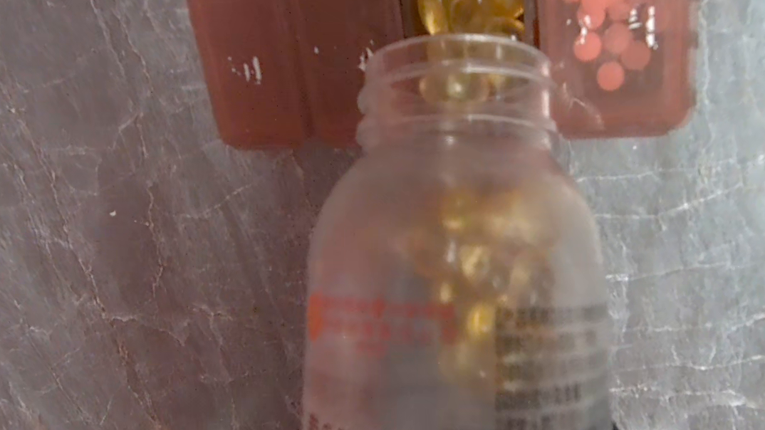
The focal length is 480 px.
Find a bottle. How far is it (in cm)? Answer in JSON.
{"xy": [456, 399], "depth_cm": 5.9}
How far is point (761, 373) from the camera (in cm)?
12.5
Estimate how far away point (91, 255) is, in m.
0.200
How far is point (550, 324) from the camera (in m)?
0.064
